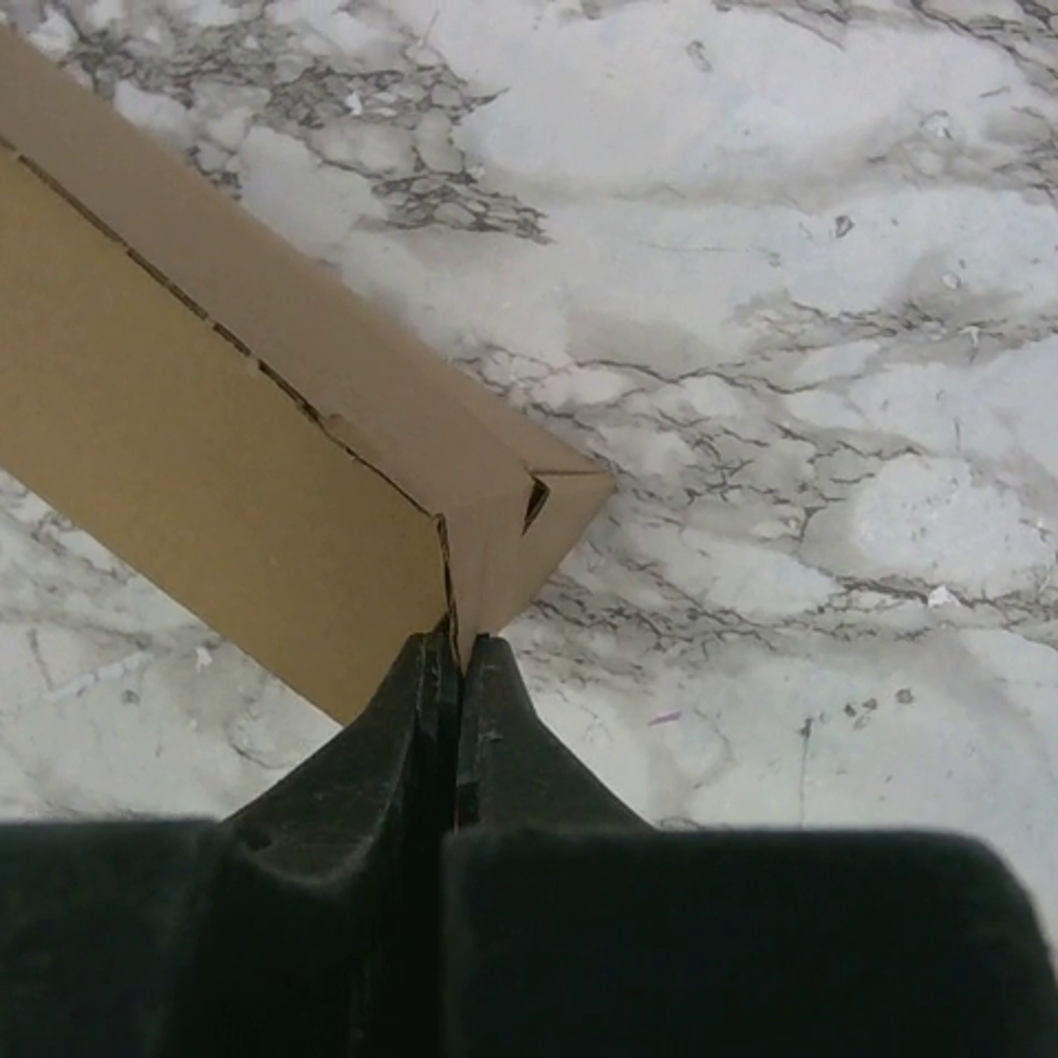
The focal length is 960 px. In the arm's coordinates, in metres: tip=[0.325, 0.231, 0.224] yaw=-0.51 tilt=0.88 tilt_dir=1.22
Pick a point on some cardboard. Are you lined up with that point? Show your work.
Cardboard: at (9, 252)
Where the gripper would land if it went straight down: (598, 582)
Error right in the image ≈ -0.109 m
Error up in the image ≈ 0.081 m
Image right, in the arm's axes = (cos(yaw), sin(yaw)) = (cos(-0.51), sin(-0.51)) = (0.873, -0.488)
Image up, in the arm's axes = (-sin(yaw), cos(yaw)) = (0.488, 0.873)
Move = error right × image right + error up × image up = -0.109 × (0.873, -0.488) + 0.081 × (0.488, 0.873) = (-0.056, 0.124) m
New position = tip + move = (0.325, 0.231) + (-0.056, 0.124) = (0.269, 0.355) m
Distance to move = √((-0.056)² + 0.124²) = 0.136 m
Lined up (within 0.02 m)? 0.136 ≥ 0.02, so no
